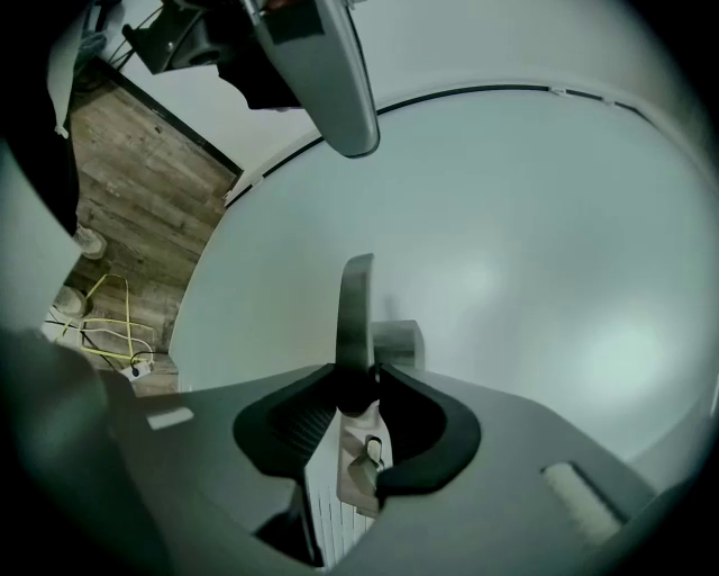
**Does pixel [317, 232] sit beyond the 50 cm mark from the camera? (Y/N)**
N

